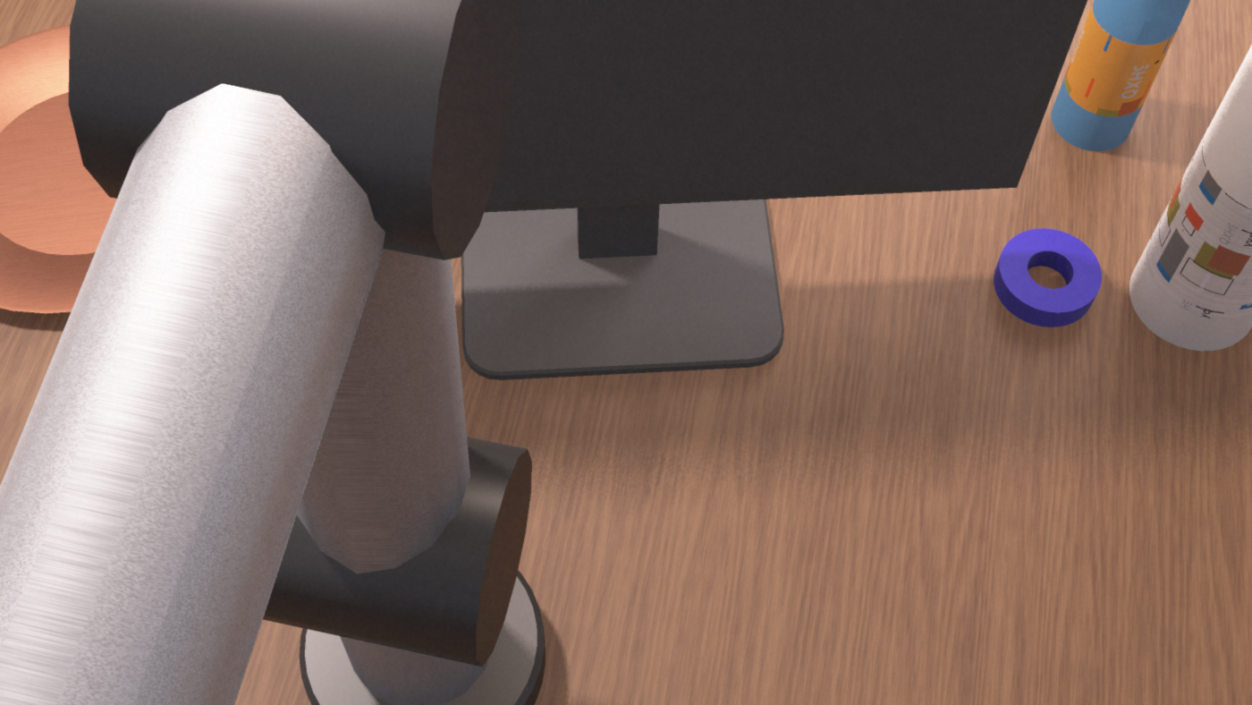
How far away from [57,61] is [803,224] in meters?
0.577

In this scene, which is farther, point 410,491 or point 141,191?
point 410,491

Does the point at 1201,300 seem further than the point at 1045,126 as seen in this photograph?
No

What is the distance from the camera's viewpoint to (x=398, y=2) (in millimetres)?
468

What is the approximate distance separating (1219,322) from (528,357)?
0.463 meters

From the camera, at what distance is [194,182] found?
46.0 centimetres

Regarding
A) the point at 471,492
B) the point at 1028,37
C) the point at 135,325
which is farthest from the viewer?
the point at 1028,37

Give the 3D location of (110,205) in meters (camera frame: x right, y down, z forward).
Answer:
(-0.371, -0.106, 1.101)

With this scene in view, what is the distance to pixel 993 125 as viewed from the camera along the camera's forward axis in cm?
96.2

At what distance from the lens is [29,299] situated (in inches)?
41.16

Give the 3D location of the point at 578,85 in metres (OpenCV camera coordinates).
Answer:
(-0.028, -0.158, 0.904)

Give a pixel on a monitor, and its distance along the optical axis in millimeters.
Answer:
[724,134], 952 millimeters

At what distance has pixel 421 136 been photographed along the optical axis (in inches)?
18.46

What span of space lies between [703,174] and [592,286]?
126 millimetres

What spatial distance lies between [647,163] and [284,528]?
0.553m

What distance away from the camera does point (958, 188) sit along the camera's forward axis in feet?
3.336

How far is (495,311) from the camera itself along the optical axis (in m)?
1.051

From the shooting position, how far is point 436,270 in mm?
583
